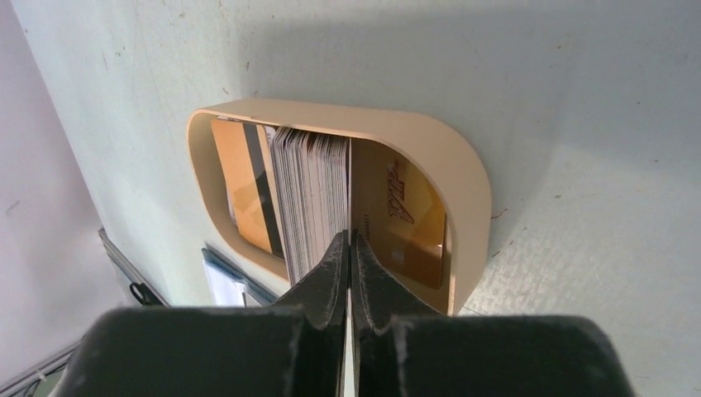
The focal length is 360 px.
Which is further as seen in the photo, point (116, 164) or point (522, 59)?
point (116, 164)

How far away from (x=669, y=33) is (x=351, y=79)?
121mm

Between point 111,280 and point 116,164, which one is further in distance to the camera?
point 111,280

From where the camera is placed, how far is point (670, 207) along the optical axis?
115 mm

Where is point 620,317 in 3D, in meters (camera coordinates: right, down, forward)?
(0.105, 0.047, 0.139)

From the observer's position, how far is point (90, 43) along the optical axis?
1.289 ft

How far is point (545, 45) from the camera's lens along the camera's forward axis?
12.1 cm

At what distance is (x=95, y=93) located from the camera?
0.45 meters

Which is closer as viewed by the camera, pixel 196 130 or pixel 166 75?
pixel 196 130

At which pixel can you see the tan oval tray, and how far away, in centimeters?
(462, 183), 13.1 centimeters

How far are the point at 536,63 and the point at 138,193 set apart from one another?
528 mm

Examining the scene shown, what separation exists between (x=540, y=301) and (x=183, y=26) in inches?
11.39

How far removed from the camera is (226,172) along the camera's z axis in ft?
0.75

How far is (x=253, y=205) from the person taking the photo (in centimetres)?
22.1

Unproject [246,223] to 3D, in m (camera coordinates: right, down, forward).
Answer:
(-0.071, 0.017, 0.235)

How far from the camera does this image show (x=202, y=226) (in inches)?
15.18

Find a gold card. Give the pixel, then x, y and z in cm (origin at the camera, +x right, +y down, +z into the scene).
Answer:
(404, 215), at (2.6, 0.8, 17.9)

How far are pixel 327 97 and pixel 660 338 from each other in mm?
180

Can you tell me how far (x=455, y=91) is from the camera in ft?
0.48
